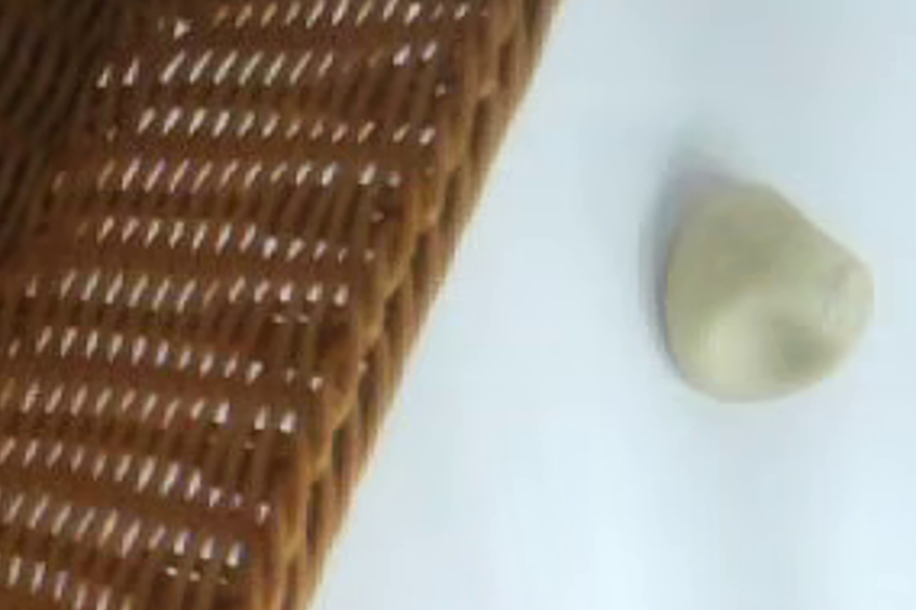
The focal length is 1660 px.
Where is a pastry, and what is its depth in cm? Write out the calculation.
Position in the image: (766, 295)
Edges: (676, 240), (835, 367)
Size in pixels = √((835 - 676)² + (367 - 240)²) = 203 px
True size ≈ 5.5 cm
Distance from the camera = focal length × true size / size in pixels = 1660 × 5.5 / 203 = 45.0 cm
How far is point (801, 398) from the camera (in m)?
0.501
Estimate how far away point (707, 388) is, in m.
0.458
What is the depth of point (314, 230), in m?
0.265
